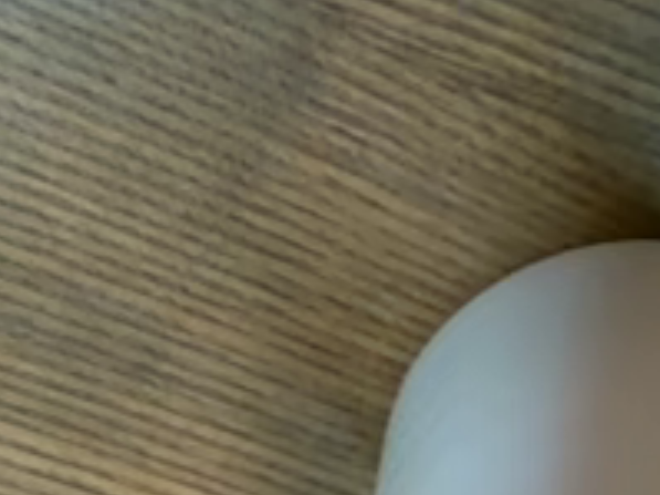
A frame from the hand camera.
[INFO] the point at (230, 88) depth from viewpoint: 12.0 cm
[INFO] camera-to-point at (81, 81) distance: 12.0 cm
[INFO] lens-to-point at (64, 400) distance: 13.6 cm
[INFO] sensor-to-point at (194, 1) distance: 11.7 cm
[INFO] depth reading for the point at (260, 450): 14.0 cm
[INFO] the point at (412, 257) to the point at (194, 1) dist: 3.8 cm
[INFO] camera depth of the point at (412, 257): 12.9 cm
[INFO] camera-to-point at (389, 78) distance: 12.0 cm
